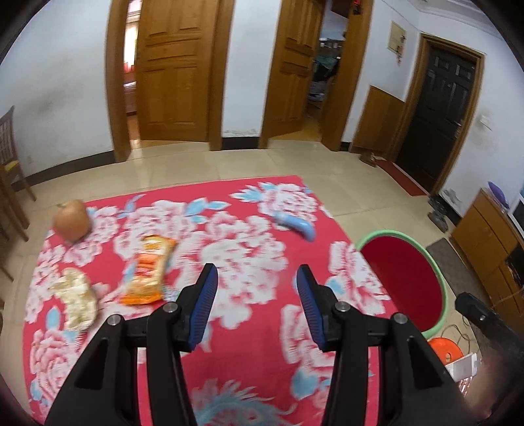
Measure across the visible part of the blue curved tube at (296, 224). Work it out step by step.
Real size ≈ 7.1 cm
Edge pixels: (275, 212), (315, 235)
Size in pixels = √((315 − 275)² + (235 − 212)²) = 46 px
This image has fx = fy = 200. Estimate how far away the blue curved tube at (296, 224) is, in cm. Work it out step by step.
Depth = focal length × real size ÷ size in pixels = 200 × 7.1 ÷ 46 = 30.9 cm
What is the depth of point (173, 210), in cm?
31.5
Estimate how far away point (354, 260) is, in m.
0.28
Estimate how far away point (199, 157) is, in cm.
159.8
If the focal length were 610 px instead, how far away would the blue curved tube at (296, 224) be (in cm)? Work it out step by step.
Depth = focal length × real size ÷ size in pixels = 610 × 7.1 ÷ 46 = 94.2 cm
